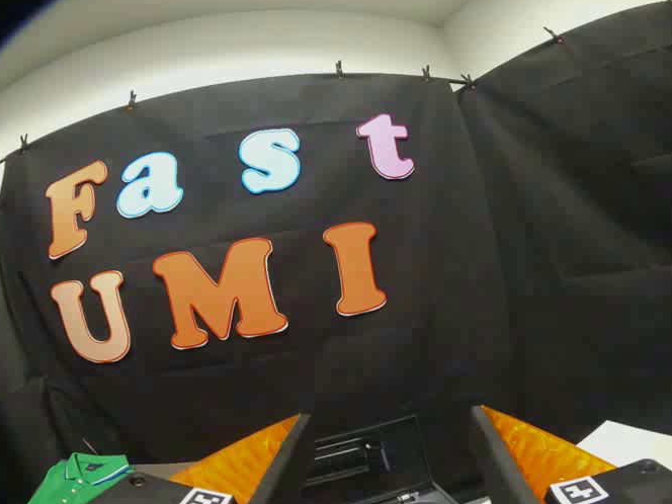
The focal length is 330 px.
### Q: distance between the spot at pixel (273, 419) and the spot at pixel (455, 88) in mm?
1763 millimeters

### dist the spot at pixel (646, 403) to the spot at pixel (437, 206) in mm?
1133 millimeters

### I want the one farther from the camera, the spot at pixel (440, 444) or the spot at pixel (455, 88).
The spot at pixel (455, 88)

### What is the true 3D distance from the spot at pixel (572, 282) to the spot at pixel (138, 299) in mm?
1447 millimeters

### Tell me: the spot at pixel (138, 299) or the spot at pixel (437, 206), which is nearer the camera?
The spot at pixel (138, 299)

### How far back from the lens is the spot at pixel (646, 403) in mm?
621 millimeters

### Range to the spot at pixel (572, 282) in mm?
929 millimeters

### Does the spot at pixel (273, 419) sit beyond the 2000 millimeters mark from the camera? Yes or no?
No

